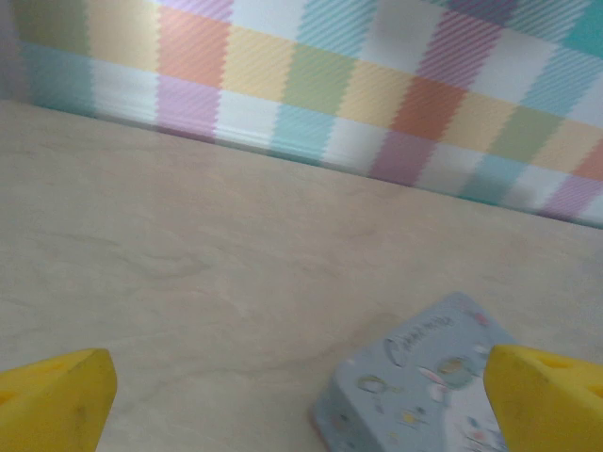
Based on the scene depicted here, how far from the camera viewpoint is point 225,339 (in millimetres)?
335

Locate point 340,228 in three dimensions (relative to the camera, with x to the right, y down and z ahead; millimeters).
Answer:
(59, 1, 495)

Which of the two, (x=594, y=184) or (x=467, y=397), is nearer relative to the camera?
(x=467, y=397)

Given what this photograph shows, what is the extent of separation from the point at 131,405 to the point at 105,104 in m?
0.430

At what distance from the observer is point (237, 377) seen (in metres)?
0.314

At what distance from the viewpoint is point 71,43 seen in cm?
47.7

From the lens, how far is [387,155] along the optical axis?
0.607m

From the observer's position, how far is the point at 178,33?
0.475 metres

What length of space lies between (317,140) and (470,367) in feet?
1.305

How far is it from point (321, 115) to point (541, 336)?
41.3cm

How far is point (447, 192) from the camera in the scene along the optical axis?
661mm

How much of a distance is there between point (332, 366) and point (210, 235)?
19.5 centimetres

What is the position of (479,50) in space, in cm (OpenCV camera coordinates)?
(25.1, -24.3, 50.3)

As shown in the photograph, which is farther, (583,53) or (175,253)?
(583,53)

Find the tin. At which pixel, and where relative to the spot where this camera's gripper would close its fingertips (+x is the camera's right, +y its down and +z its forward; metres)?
(424, 376), offset (0.095, 0.076, 0.181)

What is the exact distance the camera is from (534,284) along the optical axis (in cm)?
51.6

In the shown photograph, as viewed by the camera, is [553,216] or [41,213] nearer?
[41,213]

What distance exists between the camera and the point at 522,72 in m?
0.525
